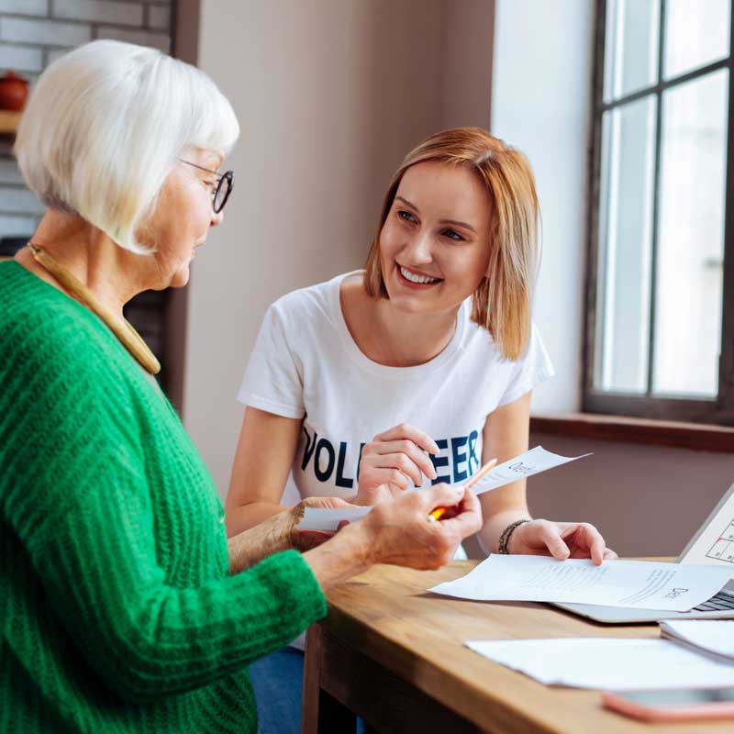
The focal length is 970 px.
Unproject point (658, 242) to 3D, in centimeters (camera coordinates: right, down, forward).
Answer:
(76, -32, 254)

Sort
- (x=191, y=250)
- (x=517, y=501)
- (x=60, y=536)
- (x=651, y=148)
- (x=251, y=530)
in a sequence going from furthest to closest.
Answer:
(x=651, y=148), (x=517, y=501), (x=251, y=530), (x=191, y=250), (x=60, y=536)

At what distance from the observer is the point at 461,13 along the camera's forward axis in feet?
9.52

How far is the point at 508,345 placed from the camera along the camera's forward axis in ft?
5.77

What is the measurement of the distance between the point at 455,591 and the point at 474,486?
5.0 inches

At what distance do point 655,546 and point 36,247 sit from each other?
1.65 m

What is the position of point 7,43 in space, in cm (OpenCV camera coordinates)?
(-111, -100, 301)

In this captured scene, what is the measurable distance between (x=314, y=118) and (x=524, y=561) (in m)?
1.95

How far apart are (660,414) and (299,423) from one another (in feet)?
3.73

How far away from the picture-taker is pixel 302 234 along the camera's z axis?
290cm

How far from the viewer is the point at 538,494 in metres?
2.56

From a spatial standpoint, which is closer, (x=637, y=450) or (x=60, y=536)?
(x=60, y=536)

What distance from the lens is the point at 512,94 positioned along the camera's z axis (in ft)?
8.83

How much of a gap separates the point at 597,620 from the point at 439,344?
814 millimetres

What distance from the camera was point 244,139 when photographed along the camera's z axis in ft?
9.34

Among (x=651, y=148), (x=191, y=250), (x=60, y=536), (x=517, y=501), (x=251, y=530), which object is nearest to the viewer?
(x=60, y=536)

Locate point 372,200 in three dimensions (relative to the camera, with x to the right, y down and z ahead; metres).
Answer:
(0.02, -0.51, 3.00)

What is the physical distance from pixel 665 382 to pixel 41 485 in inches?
78.7

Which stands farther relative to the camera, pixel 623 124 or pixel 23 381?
pixel 623 124

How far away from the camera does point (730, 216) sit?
2234 mm

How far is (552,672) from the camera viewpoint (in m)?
0.79

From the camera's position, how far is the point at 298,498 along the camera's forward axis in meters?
1.76
